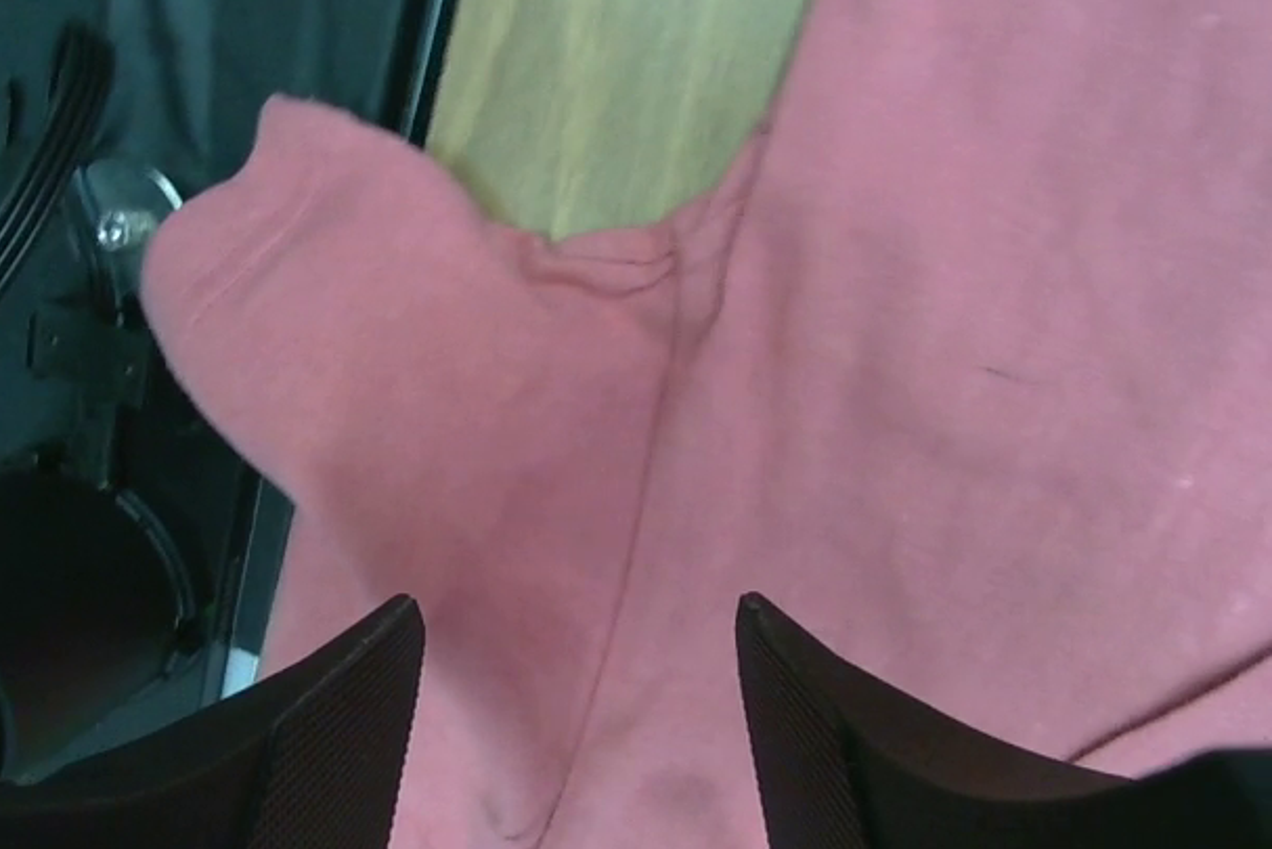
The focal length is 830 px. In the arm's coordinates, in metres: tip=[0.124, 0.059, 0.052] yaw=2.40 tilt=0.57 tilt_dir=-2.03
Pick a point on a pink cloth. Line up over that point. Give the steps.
Pink cloth: at (929, 382)
Going straight down, the gripper lands at: (612, 530)
Gap right in the picture: about 0.065 m
Gap up in the picture: about 0.035 m
Picture right, in the arm's axes = (cos(yaw), sin(yaw)) = (cos(2.40), sin(2.40)) = (-0.737, 0.675)
Picture up, in the arm's axes = (-sin(yaw), cos(yaw)) = (-0.675, -0.737)
Move = gap right * picture right + gap up * picture up = 0.065 * (-0.737, 0.675) + 0.035 * (-0.675, -0.737) = (-0.072, 0.018) m
New position = tip + move = (0.124, 0.059) + (-0.072, 0.018) = (0.052, 0.077) m
Length of the move = sqrt((-0.072)^2 + 0.018^2) = 0.074 m
Lined up to begin with (within 0.02 m)? 0.074 >= 0.02, so no
